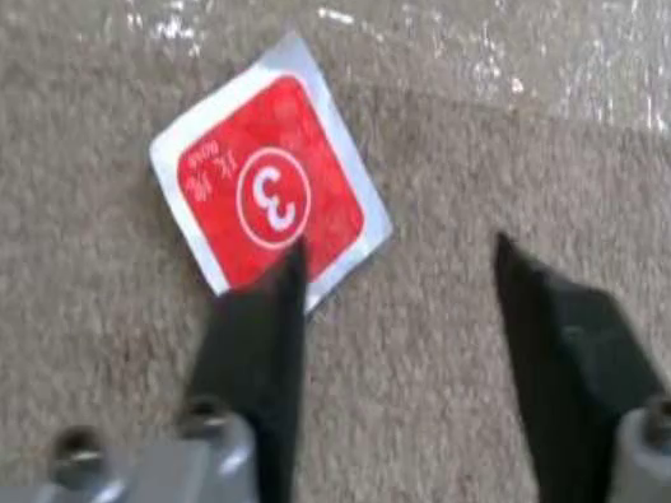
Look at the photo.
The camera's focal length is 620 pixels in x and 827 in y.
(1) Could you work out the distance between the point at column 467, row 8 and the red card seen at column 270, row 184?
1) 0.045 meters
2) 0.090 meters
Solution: 2
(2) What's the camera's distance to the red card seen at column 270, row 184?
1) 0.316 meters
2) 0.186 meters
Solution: 2
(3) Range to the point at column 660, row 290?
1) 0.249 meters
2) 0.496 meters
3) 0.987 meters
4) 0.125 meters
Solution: 1
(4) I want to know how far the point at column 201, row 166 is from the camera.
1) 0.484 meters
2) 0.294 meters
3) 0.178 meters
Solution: 3
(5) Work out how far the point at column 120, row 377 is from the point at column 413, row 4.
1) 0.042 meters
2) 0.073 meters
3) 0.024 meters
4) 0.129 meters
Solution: 4
